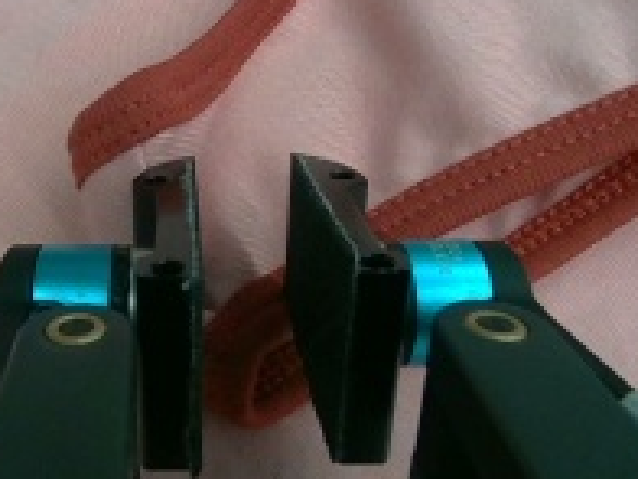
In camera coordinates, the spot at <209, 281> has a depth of 100 millimeters.
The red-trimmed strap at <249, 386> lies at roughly 103 millimeters from the camera.
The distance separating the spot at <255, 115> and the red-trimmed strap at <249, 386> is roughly 50 millimeters.
